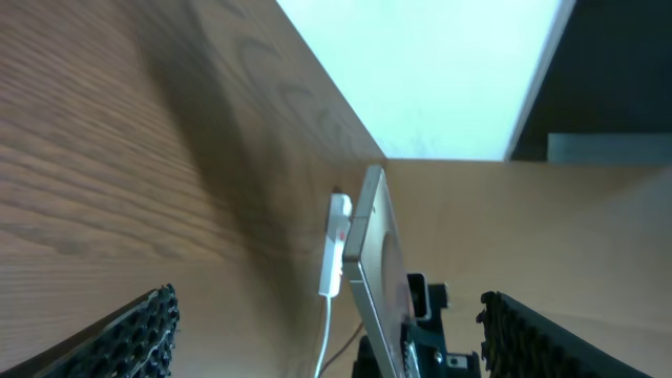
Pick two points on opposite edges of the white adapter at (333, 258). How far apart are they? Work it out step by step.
True size ≈ 20.9 cm
Endpoints: (329, 297), (342, 194)
Size in the image = √((342 − 329)² + (297 − 194)²) = 104 px
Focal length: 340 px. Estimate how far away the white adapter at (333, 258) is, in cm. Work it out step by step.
Depth = focal length × true size ÷ size in the image = 340 × 20.9 ÷ 104 = 68.3 cm
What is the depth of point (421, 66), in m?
0.59
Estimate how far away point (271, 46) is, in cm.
46.1
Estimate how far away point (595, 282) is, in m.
0.88
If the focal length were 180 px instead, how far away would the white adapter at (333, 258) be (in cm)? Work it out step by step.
Depth = focal length × true size ÷ size in the image = 180 × 20.9 ÷ 104 = 36.2 cm
